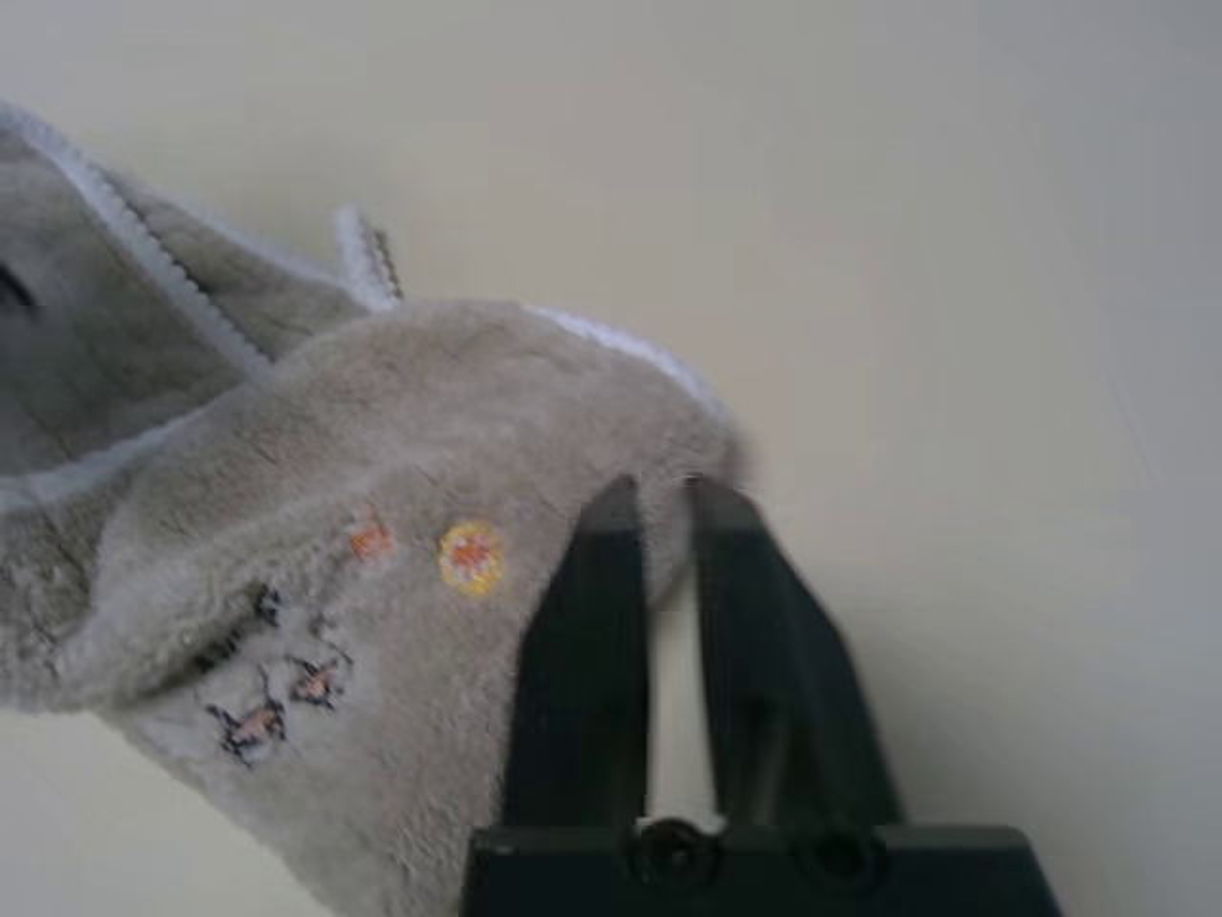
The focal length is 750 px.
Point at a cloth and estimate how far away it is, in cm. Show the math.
Position in the image: (291, 600)
Edges: (201, 790), (410, 304)
Size in pixels = sqrt((410 - 201)^2 + (790 - 304)^2) = 529 px
Real size: about 12.6 cm
Depth = focal length * real size / size in pixels = 750 * 12.6 / 529 = 17.9 cm
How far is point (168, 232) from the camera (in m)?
0.214
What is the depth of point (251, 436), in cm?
19.2
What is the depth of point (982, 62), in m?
0.251
